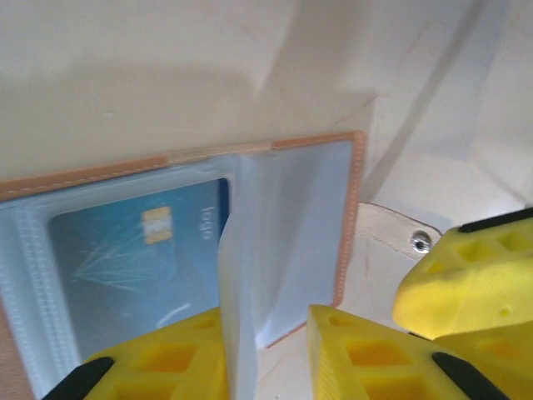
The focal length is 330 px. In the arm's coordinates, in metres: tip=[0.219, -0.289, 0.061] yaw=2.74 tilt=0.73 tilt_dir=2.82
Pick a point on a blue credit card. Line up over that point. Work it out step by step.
Blue credit card: at (133, 258)
Going straight down, the gripper lands at: (209, 271)
Gap right in the image ≈ -0.025 m
Gap up in the image ≈ 0.015 m
Image right, in the arm's axes = (cos(yaw), sin(yaw)) = (cos(2.74), sin(2.74)) = (-0.920, 0.391)
Image up, in the arm's axes = (-sin(yaw), cos(yaw)) = (-0.391, -0.920)
Move = gap right × image right + gap up × image up = -0.025 × (-0.920, 0.391) + 0.015 × (-0.391, -0.920) = (0.017, -0.024) m
Target = tip + move = (0.219, -0.289) + (0.017, -0.024) = (0.236, -0.313) m
Distance to move = √(0.017² + (-0.024)²) = 0.029 m
Lined up before the move (within 0.02 m)? 0.029 ≥ 0.02, so no
